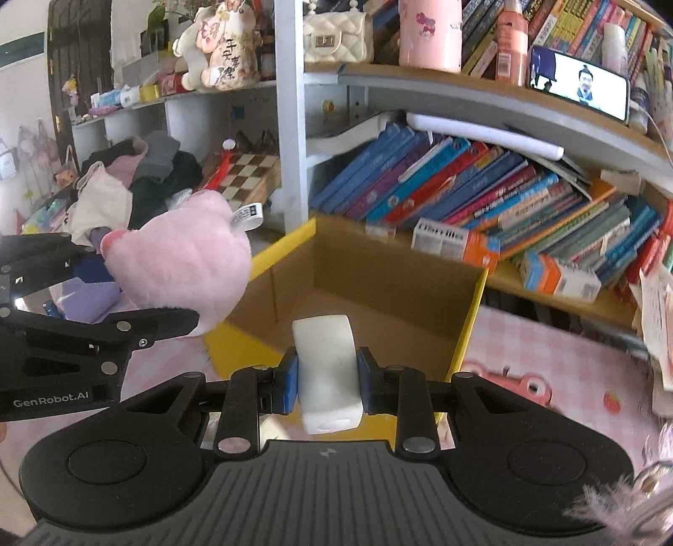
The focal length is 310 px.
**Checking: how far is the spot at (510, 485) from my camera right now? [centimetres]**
3.9 cm.

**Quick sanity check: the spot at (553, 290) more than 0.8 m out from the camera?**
Nope.

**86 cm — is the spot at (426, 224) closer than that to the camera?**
Yep.

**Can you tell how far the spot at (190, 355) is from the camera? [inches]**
14.6 in.

